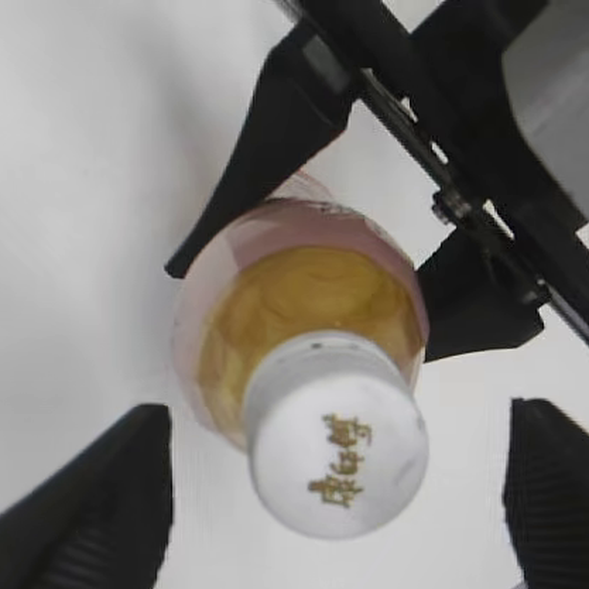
Checking: how far is the cap at (x=331, y=417) from the bottle at (x=300, y=335) (centimetres)? Reply in plain English. The distance from the cap at (x=331, y=417) to the bottle at (x=300, y=335) is 2.6 cm.
How far should the jaws open to grab the cap at (x=331, y=417) (centimetres)? Reply in plain English. The real width of the cap at (x=331, y=417) is roughly 3.0 cm.
Can I get the width of the bottle at (x=300, y=335) (centimetres)? Reply in plain English. The physical width of the bottle at (x=300, y=335) comes out to 5.8 cm.
